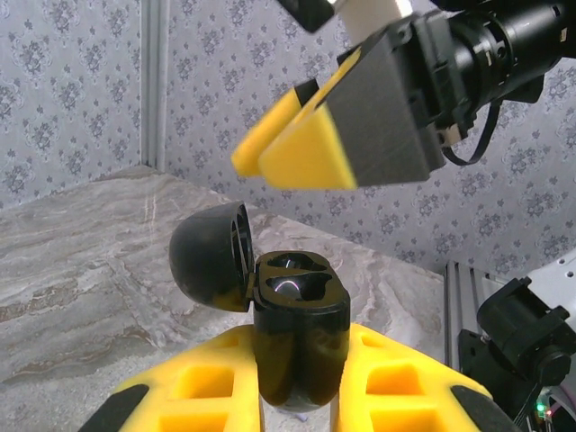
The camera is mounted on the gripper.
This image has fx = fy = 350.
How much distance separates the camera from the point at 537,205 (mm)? ~619 mm
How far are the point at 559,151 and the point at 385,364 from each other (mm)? ~677 mm
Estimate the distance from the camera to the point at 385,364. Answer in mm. ~75 mm
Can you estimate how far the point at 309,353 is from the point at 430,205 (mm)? ~683 mm
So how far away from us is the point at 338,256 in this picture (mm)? ~652 mm
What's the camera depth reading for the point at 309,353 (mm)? ~72 mm
